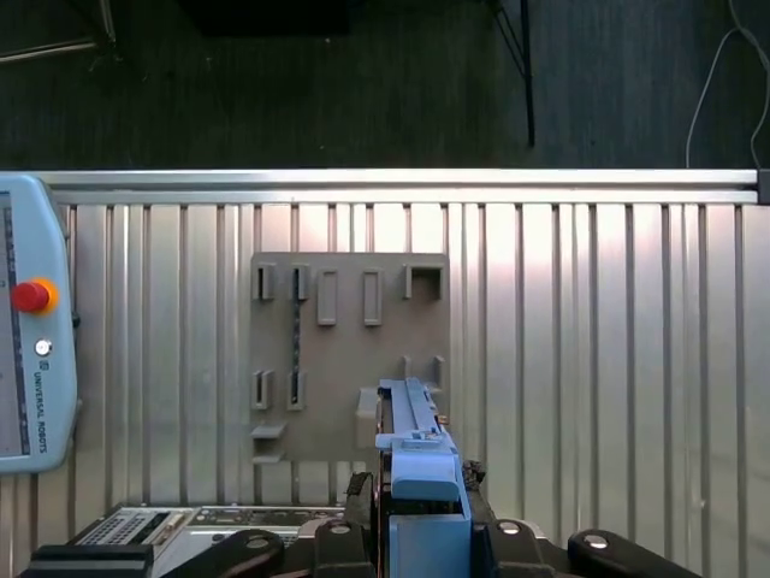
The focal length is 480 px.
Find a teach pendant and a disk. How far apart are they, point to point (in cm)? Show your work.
Teach pendant: pixel (30, 336), depth ≈ 46.0 cm
Disk: pixel (415, 441), depth ≈ 14.5 cm
Difference across the image ≈ 35.6 cm
Depth difference = 46.0 - 14.5 = 31.5 cm
Total distance = √(difference across the image² + depth difference²) = √(35.6² + 31.5²) = 47.5 cm
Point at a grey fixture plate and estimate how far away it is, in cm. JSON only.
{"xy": [349, 349], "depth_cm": 49.3}
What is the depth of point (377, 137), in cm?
133.0
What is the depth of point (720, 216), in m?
0.506
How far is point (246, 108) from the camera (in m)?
1.330
